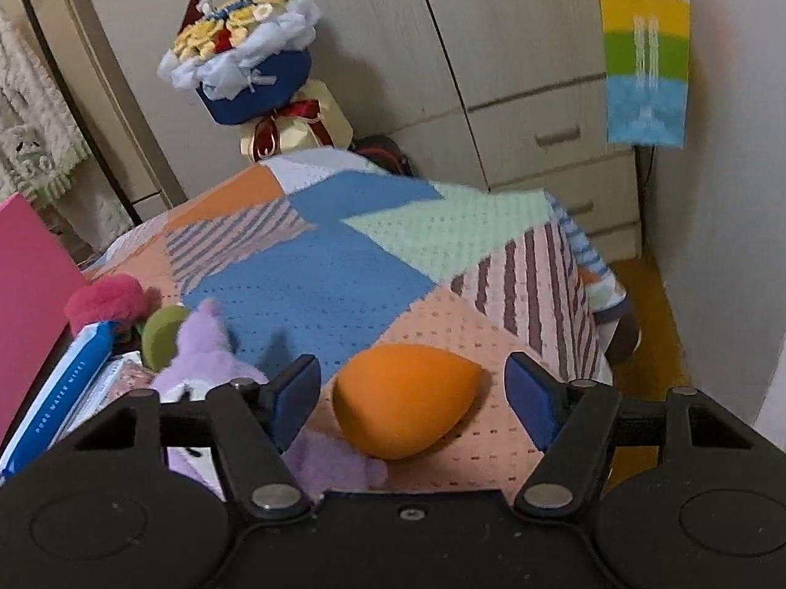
Planning a pinch grasp on the orange sponge seen at (399, 399): how wide is it?
a: 7 centimeters b: 4 centimeters c: 3 centimeters

b

In terms of depth, which comes first from the camera: the green sponge seen at (159, 348) or the patterned bedspread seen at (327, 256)?
a: the green sponge b: the patterned bedspread

a

